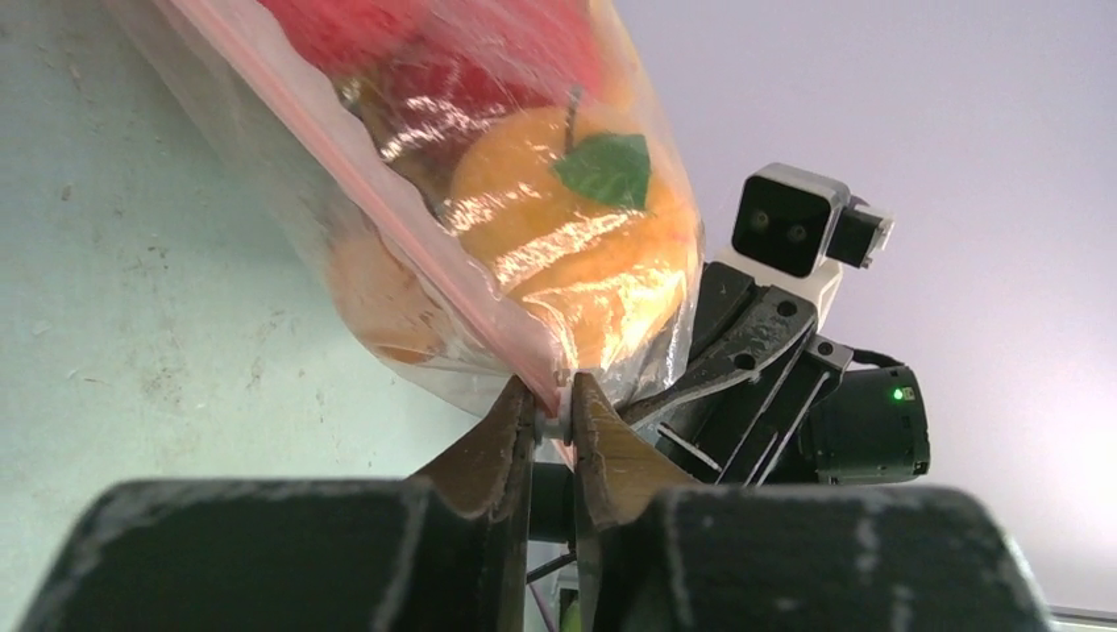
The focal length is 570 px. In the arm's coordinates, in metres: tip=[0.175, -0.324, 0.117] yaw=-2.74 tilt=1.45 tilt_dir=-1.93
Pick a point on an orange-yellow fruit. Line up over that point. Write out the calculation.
Orange-yellow fruit: pixel (592, 262)
Spot straight below the gripper: (175, 371)
Gap right in the image ~ 0.004 m
Gap up in the image ~ 0.032 m
Image right, in the arm's axes = (cos(yaw), sin(yaw)) = (cos(-2.74), sin(-2.74)) = (-0.920, -0.391)
Image up, in the arm's axes = (-sin(yaw), cos(yaw)) = (0.391, -0.920)
Move = gap right * image right + gap up * image up = 0.004 * (-0.920, -0.391) + 0.032 * (0.391, -0.920) = (0.009, -0.031) m
Target = tip + move = (0.175, -0.324) + (0.009, -0.031) = (0.184, -0.355) m
Length of the move = sqrt(0.009**2 + (-0.031)**2) = 0.032 m
Lined up before moving (within 0.02 m)? 0.032 >= 0.02, so no
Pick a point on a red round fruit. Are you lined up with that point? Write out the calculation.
Red round fruit: pixel (343, 33)
Spot straight below the gripper: (175, 371)
Gap right in the image ~ -0.026 m, after correcting for the viewing angle (in raw pixels, the point is right of the landing spot)
Gap up in the image ~ 0.083 m
Image right, in the arm's axes = (cos(yaw), sin(yaw)) = (cos(-2.74), sin(-2.74)) = (-0.920, -0.391)
Image up, in the arm's axes = (-sin(yaw), cos(yaw)) = (0.391, -0.920)
Move = gap right * image right + gap up * image up = -0.026 * (-0.920, -0.391) + 0.083 * (0.391, -0.920) = (0.056, -0.066) m
Target = tip + move = (0.175, -0.324) + (0.056, -0.066) = (0.231, -0.390) m
Length of the move = sqrt(0.056**2 + (-0.066)**2) = 0.087 m
Lined up (within 0.02 m)? 0.087 >= 0.02, so no
